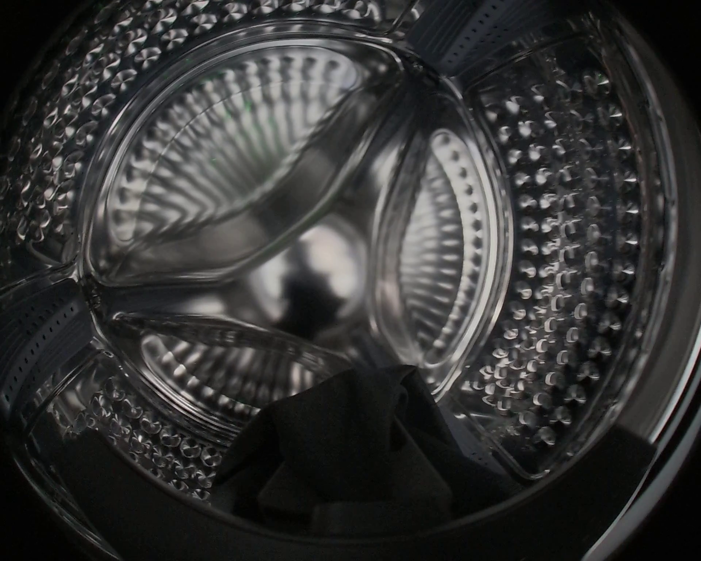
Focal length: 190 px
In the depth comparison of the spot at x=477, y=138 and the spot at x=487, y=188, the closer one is the spot at x=477, y=138.
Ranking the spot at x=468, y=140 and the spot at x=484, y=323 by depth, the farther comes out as the spot at x=484, y=323.
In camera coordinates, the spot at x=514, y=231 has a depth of 17.8 centimeters.
